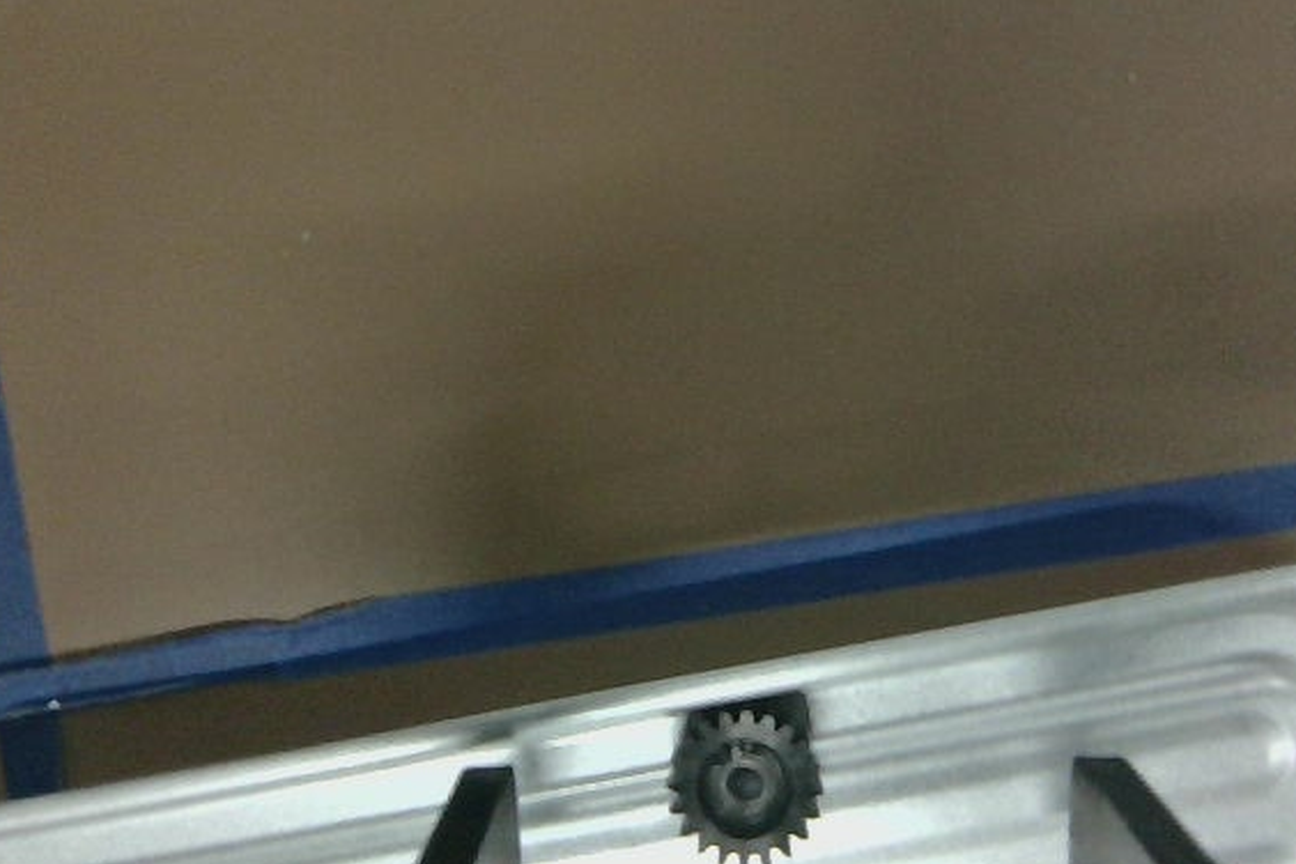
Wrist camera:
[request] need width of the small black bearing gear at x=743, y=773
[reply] 2.1 cm.
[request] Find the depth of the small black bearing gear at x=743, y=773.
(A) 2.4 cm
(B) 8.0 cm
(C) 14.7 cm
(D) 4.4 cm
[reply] (C)
